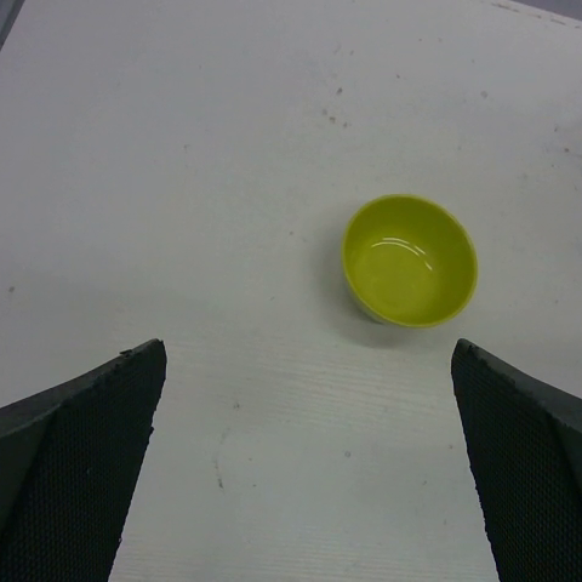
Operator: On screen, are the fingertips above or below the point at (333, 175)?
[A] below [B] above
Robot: A
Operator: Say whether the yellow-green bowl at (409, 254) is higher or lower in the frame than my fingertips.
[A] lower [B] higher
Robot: B
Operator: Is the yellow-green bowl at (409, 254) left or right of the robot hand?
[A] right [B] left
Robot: A
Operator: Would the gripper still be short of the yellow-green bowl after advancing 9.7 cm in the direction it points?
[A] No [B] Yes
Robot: B
